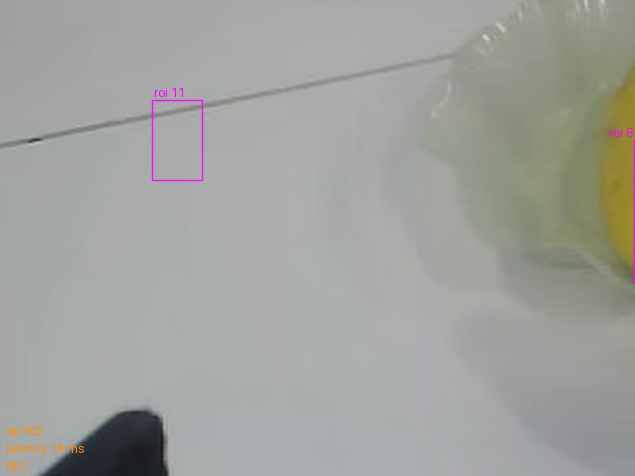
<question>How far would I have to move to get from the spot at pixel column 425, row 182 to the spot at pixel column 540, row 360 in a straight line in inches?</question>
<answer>Straight line: 5.2 inches.</answer>
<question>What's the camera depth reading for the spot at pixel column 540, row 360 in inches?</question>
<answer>It's 17.5 inches away.</answer>
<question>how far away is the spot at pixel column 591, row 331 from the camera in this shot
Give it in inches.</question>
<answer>About 17.6 inches from the camera.</answer>
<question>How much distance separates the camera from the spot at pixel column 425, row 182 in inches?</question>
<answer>The depth is 21.0 inches.</answer>
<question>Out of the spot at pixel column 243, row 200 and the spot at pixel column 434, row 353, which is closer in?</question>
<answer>The spot at pixel column 434, row 353 is closer.</answer>
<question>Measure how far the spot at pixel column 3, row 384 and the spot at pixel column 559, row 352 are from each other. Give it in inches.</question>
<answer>Approximately 10.7 inches.</answer>
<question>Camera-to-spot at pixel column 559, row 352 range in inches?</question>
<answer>About 17.5 inches.</answer>
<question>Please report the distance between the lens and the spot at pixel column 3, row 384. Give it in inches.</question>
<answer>Its depth is about 20.0 inches.</answer>
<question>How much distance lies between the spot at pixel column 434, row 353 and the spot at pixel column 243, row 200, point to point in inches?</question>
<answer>Around 6.1 inches, point to point.</answer>
